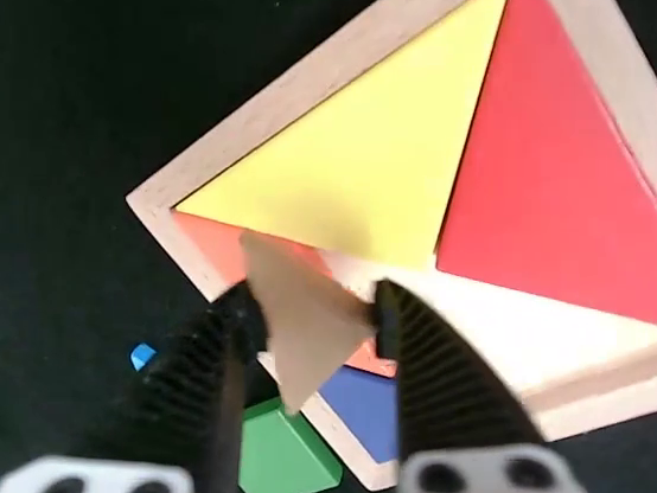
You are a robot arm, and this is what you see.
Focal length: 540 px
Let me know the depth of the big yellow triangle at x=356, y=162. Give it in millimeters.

129

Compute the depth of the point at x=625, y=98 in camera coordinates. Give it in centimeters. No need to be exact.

11

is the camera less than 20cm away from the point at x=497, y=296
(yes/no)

Yes.

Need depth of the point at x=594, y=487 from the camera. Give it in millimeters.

180

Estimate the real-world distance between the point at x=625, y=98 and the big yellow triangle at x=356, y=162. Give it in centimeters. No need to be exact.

6

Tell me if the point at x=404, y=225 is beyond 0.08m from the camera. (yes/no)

Yes.

